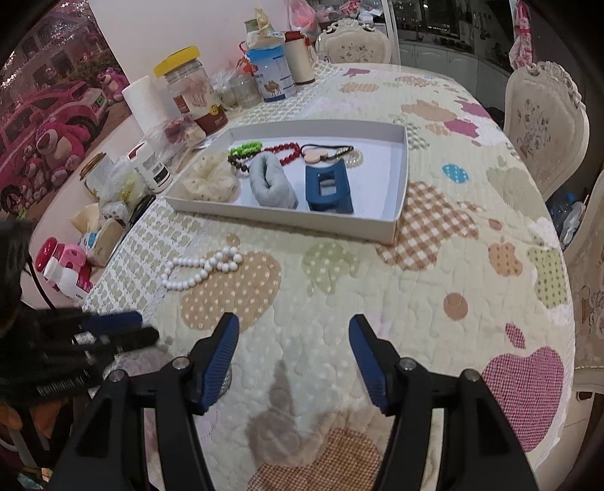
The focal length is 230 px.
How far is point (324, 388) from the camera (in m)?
0.159
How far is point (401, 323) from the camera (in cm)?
17.1
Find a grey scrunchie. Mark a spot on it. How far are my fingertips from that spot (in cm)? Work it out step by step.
Where the fingertips would meet: at (293, 322), depth: about 12.9 cm
Grey scrunchie: at (271, 188), depth: about 23.7 cm
Ahead = object depth - fingertip depth = 23.7 - 12.9 = 10.8 cm
Right of the fingertips: about -2.2 cm
Down from the fingertips: about -11.1 cm
Distance = sqrt(ahead^2 + right^2 + down^2) = sqrt(10.8^2 + (-2.2)^2 + (-11.1)^2) = 15.6 cm
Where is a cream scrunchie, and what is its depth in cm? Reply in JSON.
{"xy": [212, 179], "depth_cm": 29.9}
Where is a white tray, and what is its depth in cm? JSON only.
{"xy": [378, 183], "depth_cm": 26.0}
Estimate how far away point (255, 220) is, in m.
0.277
